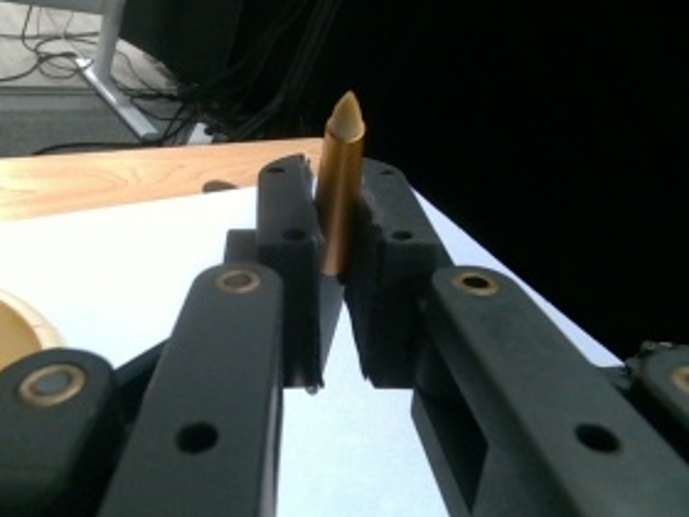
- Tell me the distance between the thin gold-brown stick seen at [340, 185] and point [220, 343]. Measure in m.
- 0.045 m
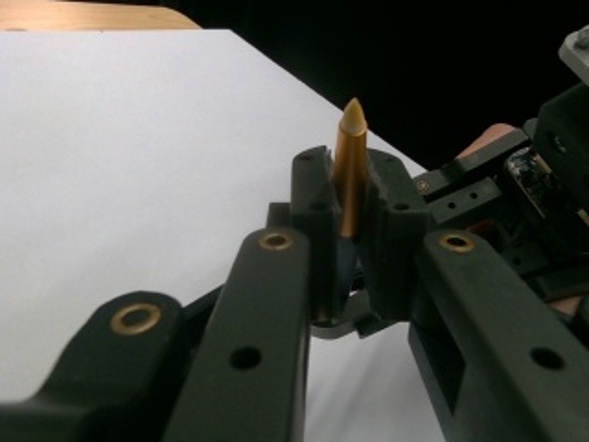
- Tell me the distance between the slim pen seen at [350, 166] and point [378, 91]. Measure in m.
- 1.264 m
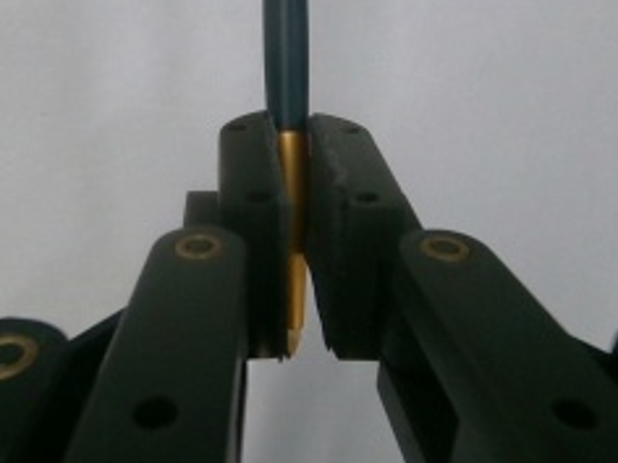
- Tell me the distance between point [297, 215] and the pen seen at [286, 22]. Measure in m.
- 0.033 m
